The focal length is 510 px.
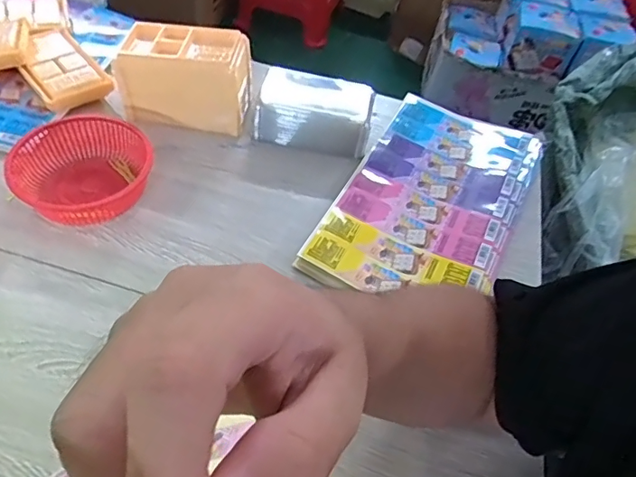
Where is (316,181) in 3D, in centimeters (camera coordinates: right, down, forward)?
(-0.2, -6.7, 59.7)

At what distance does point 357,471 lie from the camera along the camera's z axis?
40.1cm

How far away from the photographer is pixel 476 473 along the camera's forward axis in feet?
1.340

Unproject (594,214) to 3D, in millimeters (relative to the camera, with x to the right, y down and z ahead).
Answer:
(366, -32, 677)

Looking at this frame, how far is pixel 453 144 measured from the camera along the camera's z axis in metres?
0.658

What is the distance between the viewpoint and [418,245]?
543 millimetres

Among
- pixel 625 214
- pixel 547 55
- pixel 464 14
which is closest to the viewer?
pixel 625 214

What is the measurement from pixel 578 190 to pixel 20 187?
0.677 m

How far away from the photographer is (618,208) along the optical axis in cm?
68.2

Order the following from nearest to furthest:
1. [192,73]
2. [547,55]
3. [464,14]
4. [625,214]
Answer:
[192,73] → [625,214] → [547,55] → [464,14]

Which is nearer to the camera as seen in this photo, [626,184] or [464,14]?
[626,184]

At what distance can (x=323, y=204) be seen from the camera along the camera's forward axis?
0.576 meters

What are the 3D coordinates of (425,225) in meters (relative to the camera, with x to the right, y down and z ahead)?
(0.118, -0.014, 0.563)

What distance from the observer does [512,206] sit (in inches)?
22.82

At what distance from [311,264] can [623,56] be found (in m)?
0.577

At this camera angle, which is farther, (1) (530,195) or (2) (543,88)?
(2) (543,88)

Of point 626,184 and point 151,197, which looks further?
point 626,184

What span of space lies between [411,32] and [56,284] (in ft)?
7.052

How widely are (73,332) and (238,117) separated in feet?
0.998

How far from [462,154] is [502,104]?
40.28 inches

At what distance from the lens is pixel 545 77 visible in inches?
52.94

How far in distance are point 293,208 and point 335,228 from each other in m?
0.058

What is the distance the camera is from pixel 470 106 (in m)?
1.631
